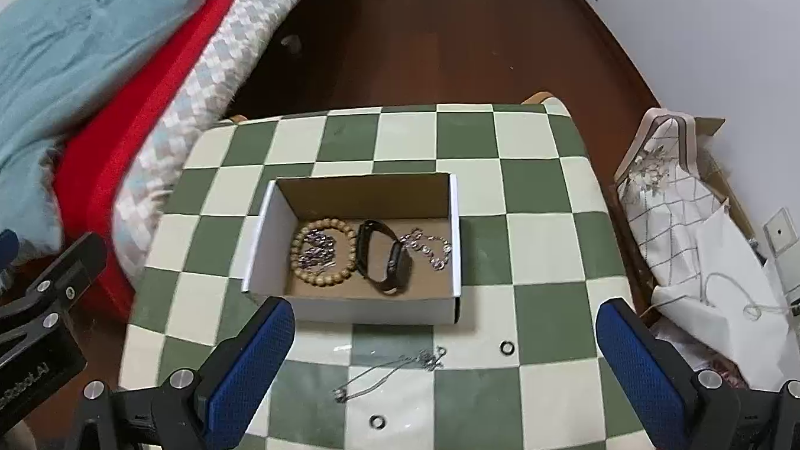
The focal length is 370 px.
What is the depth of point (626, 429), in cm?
25.0
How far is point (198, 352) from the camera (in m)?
0.291
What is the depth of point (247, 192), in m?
0.411
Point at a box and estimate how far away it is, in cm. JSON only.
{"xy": [405, 201], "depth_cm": 36.2}
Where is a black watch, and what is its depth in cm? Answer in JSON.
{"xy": [399, 259], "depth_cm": 32.5}
